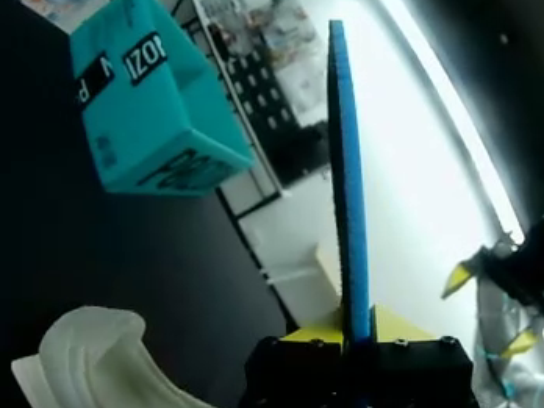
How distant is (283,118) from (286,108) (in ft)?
0.284

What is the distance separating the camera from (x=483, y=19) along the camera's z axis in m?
2.354

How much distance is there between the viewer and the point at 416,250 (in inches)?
117.81

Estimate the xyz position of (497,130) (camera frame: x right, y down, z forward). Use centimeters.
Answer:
(212.5, -70.2, 255.9)

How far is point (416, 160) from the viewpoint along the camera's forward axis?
2976 millimetres

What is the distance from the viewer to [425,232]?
2.976m

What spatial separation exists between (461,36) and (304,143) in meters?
1.945

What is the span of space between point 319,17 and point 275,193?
192.3 centimetres

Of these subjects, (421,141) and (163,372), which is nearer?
(163,372)

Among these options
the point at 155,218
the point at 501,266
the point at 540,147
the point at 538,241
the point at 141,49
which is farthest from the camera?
the point at 540,147

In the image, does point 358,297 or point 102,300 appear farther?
point 102,300

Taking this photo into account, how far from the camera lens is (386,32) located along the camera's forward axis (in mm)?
3030

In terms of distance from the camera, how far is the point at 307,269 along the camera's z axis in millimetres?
2905

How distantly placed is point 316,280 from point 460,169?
72.28 inches

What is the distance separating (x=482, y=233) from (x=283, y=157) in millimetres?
2166

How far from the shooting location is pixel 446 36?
2607mm

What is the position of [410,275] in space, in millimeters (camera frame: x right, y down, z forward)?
(1334, 734, 3007)

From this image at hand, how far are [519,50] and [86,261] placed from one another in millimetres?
3345

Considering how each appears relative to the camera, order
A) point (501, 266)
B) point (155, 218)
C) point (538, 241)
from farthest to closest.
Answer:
1. point (155, 218)
2. point (501, 266)
3. point (538, 241)

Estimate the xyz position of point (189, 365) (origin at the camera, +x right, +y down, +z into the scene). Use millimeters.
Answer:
(-122, 212, 400)

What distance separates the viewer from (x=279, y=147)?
9.192 feet

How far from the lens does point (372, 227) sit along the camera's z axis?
304.2cm

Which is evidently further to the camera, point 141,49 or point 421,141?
point 421,141
